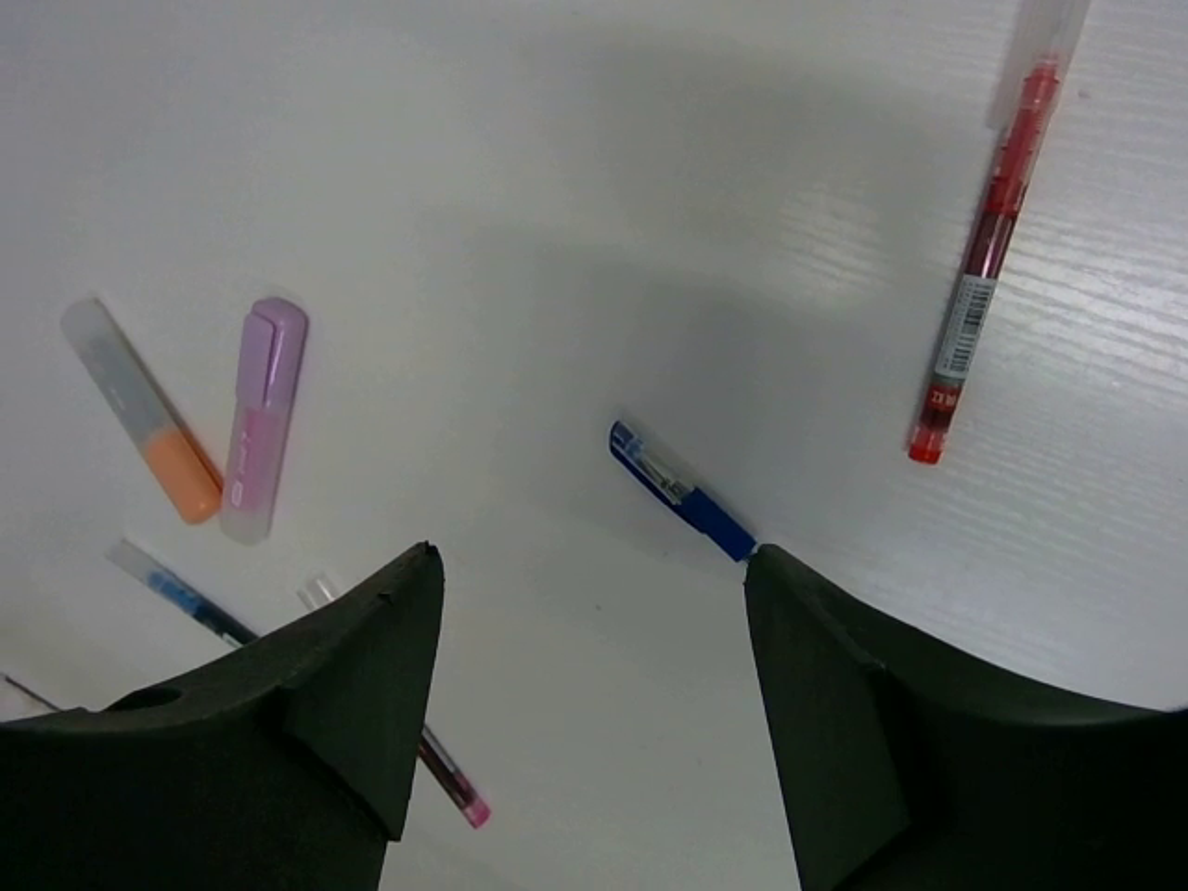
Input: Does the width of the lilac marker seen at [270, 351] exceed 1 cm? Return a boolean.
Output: True
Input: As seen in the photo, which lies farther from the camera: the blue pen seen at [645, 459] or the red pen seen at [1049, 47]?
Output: blue pen
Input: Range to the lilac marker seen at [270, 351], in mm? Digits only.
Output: 300
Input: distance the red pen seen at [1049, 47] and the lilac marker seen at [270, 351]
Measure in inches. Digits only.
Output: 11.3
